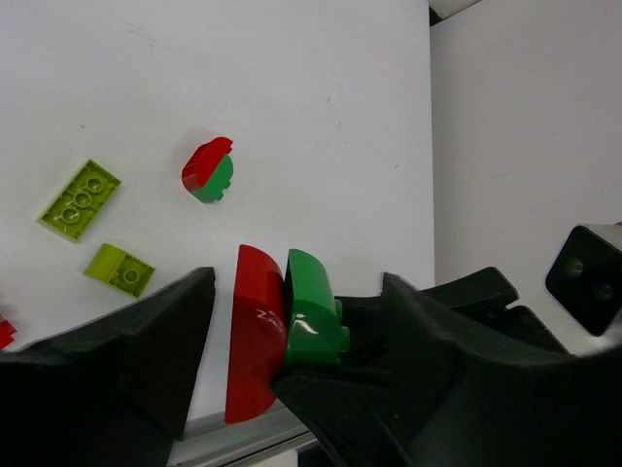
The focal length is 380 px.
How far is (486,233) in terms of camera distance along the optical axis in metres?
0.712

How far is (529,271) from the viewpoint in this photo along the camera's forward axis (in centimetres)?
65.1

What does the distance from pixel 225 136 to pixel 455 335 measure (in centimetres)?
39.5

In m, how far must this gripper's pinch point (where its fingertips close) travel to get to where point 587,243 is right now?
0.141

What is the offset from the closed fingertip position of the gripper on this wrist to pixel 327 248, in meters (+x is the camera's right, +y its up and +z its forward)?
(0.028, 0.001, 0.384)

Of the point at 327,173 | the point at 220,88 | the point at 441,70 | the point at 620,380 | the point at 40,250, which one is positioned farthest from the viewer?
the point at 441,70

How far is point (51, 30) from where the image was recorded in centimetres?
32.1

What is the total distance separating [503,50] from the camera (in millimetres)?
709

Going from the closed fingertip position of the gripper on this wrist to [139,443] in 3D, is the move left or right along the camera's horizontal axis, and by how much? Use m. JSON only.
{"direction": "left", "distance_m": 0.033}

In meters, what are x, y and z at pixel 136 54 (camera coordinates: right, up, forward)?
(-0.170, 0.177, 0.368)

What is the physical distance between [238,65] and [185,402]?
0.421 m

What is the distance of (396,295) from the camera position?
11.9 centimetres

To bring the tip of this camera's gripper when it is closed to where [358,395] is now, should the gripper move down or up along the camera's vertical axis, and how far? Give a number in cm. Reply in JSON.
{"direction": "down", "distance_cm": 4.1}

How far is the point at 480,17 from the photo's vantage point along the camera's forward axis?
74.8cm

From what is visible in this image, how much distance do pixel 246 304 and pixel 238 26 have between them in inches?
16.96

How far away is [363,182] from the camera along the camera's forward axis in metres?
0.598

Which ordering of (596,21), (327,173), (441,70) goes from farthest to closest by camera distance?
(441,70), (596,21), (327,173)

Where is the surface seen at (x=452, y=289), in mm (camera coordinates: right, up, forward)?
(71, -26, 191)

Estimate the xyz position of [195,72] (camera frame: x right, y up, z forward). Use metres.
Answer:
(-0.125, 0.178, 0.411)

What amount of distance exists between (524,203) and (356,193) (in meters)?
0.317

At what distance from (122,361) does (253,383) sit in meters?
0.069

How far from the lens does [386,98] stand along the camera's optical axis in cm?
65.3

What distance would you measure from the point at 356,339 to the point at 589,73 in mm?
674

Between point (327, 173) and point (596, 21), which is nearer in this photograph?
point (327, 173)

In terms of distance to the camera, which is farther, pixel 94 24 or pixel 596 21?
pixel 596 21

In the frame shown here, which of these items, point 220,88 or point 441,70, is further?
point 441,70

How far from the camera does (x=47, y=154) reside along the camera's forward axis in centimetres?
31.4
